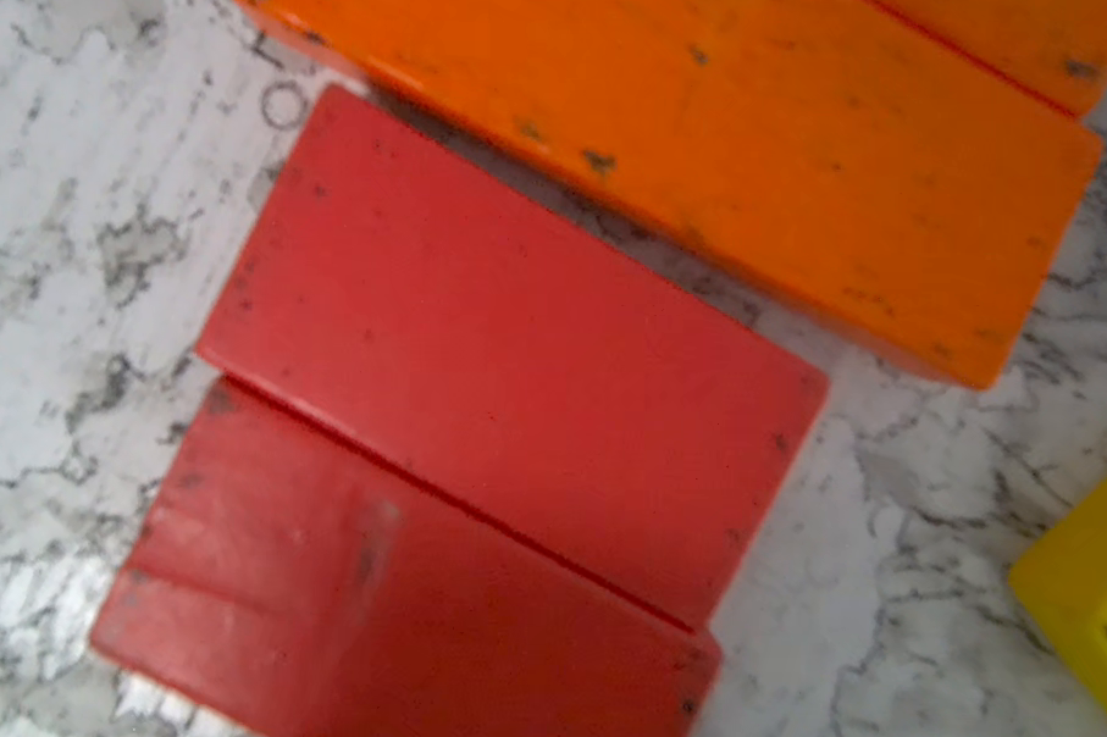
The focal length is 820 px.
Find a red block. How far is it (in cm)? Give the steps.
Location: (424, 314)
Edges: (260, 217), (769, 506)
Size in pixels = sqrt((769 - 260)^2 + (506 - 217)^2) = 585 px
True size ≈ 5.9 cm
Distance from the camera = focal length * true size / size in pixels = 820 * 5.9 / 585 = 8.3 cm
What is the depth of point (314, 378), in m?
0.08
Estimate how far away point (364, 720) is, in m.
0.09
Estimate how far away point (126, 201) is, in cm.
9.5
